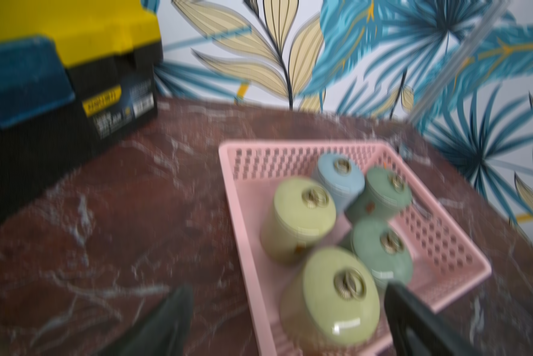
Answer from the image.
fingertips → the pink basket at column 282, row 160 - 25 cm
